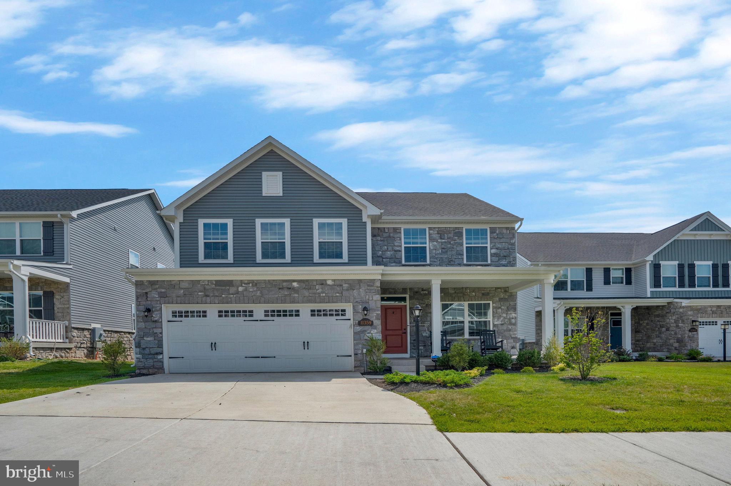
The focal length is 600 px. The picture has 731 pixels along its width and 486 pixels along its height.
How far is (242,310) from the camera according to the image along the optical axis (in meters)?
17.4

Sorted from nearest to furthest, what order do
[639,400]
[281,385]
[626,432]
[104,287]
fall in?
[626,432]
[639,400]
[281,385]
[104,287]

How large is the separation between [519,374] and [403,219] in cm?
775

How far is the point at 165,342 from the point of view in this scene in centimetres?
1705

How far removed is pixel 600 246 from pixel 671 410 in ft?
74.9

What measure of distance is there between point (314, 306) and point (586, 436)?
34.2 ft

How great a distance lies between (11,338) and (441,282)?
47.1 feet

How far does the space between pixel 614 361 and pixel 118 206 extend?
73.4 feet

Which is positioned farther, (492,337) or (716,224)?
(716,224)

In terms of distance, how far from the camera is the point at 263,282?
17.3 m

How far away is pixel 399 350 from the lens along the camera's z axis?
859 inches

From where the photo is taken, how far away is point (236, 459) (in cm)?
682

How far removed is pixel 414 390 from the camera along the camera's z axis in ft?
41.1

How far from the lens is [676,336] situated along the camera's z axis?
1107 inches

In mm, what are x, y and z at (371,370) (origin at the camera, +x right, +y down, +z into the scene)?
(171, 3469, 16500)

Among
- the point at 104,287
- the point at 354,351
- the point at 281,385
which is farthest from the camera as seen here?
the point at 104,287

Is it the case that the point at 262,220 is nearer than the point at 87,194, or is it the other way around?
the point at 262,220

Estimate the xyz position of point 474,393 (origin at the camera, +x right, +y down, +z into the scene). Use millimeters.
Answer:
(2041, 2829, 11352)

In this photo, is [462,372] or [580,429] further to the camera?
[462,372]

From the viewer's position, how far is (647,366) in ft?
64.0

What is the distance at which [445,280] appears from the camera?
62.0ft

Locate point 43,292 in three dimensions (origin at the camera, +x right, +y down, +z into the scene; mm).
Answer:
(-11817, 1833, 22172)

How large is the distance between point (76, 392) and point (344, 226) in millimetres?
9648
